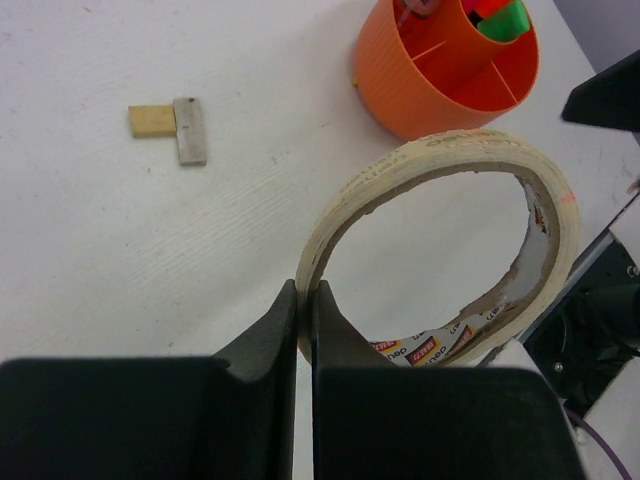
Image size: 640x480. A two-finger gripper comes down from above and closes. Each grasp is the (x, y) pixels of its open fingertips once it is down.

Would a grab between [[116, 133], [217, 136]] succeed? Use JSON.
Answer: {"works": true}

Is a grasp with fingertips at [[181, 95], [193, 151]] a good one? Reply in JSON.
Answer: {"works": false, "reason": "finger_hits_object"}

